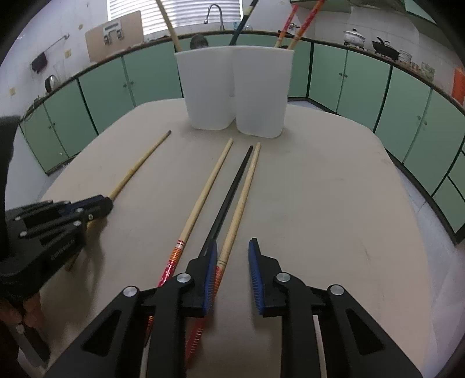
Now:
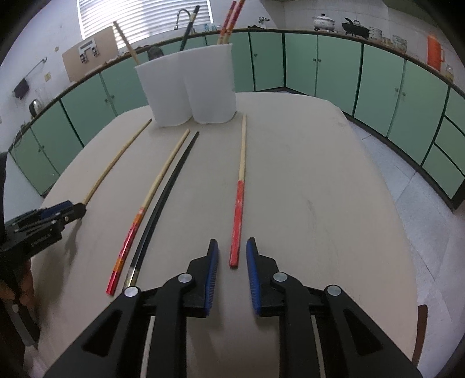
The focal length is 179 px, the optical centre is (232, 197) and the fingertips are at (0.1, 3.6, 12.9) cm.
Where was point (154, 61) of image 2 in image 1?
[199, 50]
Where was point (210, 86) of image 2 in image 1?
[265, 94]
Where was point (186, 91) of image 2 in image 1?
[232, 93]
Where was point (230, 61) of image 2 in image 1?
[290, 68]
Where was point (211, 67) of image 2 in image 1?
[270, 72]
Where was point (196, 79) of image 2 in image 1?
[249, 82]
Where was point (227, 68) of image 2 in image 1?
[287, 77]
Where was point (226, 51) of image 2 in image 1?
[290, 56]
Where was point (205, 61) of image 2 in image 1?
[264, 63]
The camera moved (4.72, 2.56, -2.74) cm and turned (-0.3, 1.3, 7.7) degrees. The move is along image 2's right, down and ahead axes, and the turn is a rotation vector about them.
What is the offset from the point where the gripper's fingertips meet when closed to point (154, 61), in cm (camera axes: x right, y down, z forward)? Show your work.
Same point in image 1: (199, 50)
Lens distortion: too large to triangulate
Depth ~ 17.8 cm
Right of the camera ~ -11.0 cm
Down from the camera ~ -19.2 cm
From the fingertips = (right, down, depth) - fingertips = (-11.0, -19.2, 17.8) - (0.1, 3.6, 12.9) = (-11.1, -22.8, 4.9) cm
Is that point where the fingertips would close? no
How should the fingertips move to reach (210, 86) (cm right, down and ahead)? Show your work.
Same point in image 1: (265, 94)
Lens distortion: too large to triangulate
Depth ~ 20.9 cm
Right of the camera ~ -3.0 cm
Down from the camera ~ -15.2 cm
From the fingertips = (right, down, depth) - fingertips = (-3.0, -15.2, 20.9) - (0.1, 3.6, 12.9) = (-3.1, -18.8, 8.0) cm
Is that point where the fingertips would close? no
